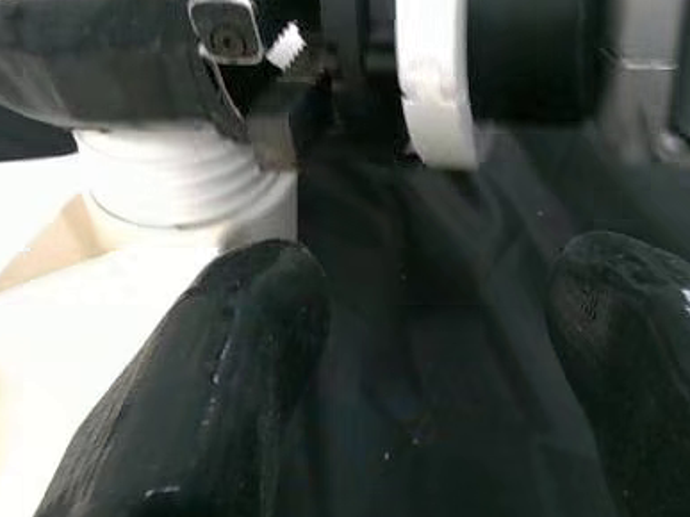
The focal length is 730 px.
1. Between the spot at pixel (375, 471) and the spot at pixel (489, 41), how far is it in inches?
4.6 inches
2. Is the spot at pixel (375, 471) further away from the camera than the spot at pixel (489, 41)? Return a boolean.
true
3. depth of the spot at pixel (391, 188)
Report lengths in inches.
10.0 inches
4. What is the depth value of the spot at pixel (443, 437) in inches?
7.5 inches
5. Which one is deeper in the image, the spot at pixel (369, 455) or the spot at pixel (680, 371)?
the spot at pixel (369, 455)
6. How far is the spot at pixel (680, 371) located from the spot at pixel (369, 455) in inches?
5.1 inches
